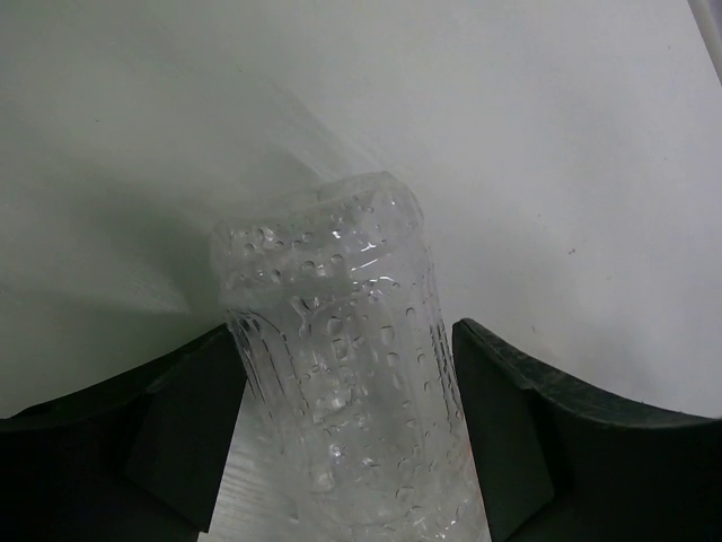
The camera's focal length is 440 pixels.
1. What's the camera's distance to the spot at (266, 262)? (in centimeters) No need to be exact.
14 cm.
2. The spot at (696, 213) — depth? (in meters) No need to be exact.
0.33 m.
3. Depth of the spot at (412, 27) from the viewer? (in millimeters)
175 mm.
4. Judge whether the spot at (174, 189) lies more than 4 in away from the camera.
Yes.
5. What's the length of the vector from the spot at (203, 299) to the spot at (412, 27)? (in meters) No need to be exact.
0.13 m.
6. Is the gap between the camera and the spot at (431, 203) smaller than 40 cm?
Yes.
